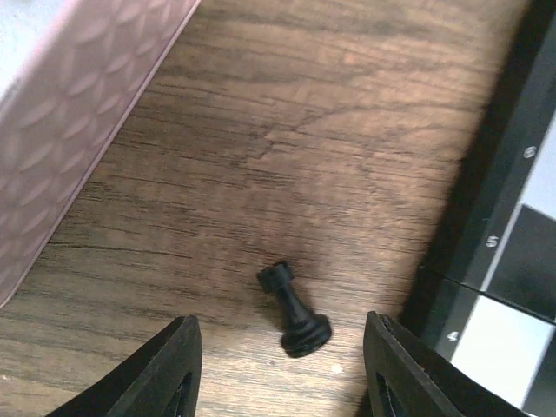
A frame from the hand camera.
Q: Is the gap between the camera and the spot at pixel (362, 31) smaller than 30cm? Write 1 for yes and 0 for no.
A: 1
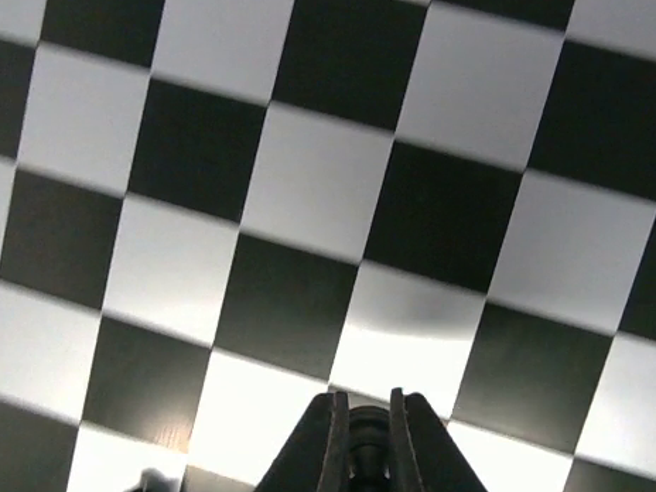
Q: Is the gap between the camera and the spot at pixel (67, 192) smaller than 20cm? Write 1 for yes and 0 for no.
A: 1
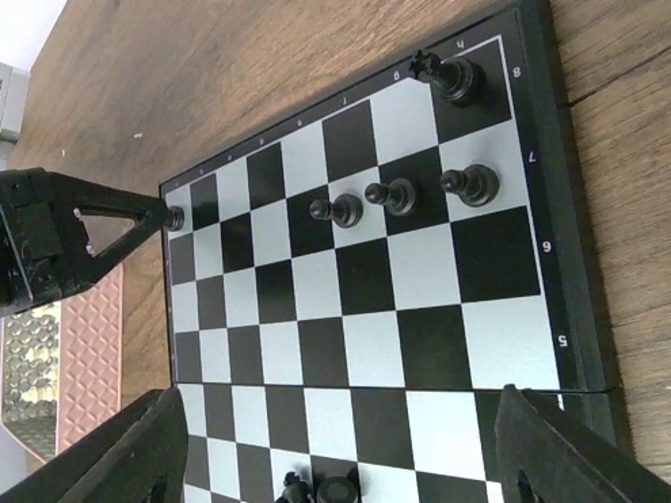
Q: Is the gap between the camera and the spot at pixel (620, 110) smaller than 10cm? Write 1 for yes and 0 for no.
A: 0
